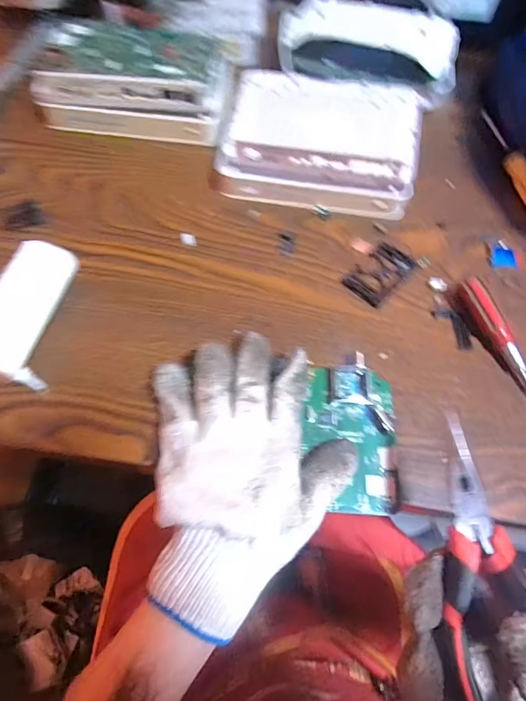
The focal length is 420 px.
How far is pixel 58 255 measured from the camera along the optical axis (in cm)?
33.4

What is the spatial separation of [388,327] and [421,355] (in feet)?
0.113

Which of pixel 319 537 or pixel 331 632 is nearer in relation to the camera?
pixel 331 632

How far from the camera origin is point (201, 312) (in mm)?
356

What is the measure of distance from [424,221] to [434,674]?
356 mm

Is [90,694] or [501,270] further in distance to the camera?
[501,270]

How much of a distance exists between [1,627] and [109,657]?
56.7cm

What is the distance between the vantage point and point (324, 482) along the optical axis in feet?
0.908

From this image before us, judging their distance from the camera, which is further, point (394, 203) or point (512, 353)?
point (394, 203)

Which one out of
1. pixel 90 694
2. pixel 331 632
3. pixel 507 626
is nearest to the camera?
pixel 507 626

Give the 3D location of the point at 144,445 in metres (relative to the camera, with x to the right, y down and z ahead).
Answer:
(-0.085, 0.068, 0.303)

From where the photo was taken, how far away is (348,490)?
29.6cm

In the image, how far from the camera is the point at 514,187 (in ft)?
1.391

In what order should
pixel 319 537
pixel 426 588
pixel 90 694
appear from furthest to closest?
pixel 319 537 > pixel 90 694 > pixel 426 588

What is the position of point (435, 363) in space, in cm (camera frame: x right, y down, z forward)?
(14.0, 1.1, 34.2)

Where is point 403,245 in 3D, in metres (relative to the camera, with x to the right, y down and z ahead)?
(0.129, -0.097, 0.389)

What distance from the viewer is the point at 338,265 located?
0.379 m

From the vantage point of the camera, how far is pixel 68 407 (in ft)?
1.019

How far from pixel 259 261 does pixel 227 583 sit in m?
0.254

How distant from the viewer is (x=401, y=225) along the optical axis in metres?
0.406

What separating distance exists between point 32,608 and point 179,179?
2.288 ft

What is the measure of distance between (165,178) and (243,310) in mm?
159

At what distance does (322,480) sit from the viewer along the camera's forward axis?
277 mm
